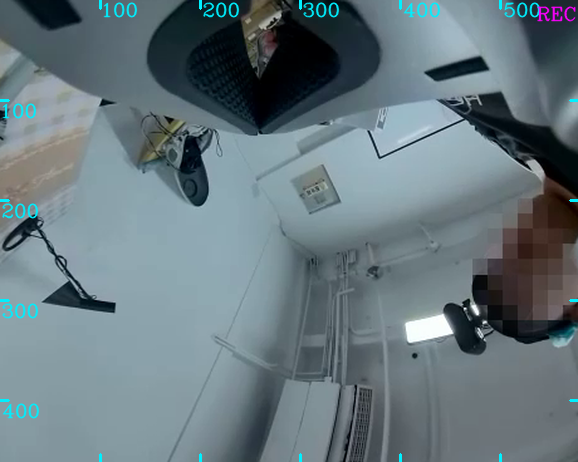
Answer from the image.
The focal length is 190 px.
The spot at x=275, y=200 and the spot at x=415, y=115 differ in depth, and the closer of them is the spot at x=415, y=115.
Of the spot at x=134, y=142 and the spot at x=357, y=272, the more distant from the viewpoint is the spot at x=357, y=272.
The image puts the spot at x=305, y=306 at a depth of 2.44 m.
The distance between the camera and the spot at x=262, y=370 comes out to 1.61 m.
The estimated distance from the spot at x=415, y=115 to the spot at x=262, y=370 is 2.70 m.
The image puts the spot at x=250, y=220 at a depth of 2.17 m.
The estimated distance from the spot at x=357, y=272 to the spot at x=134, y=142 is 2.83 m.
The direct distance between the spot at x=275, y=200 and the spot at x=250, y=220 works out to 0.56 m.
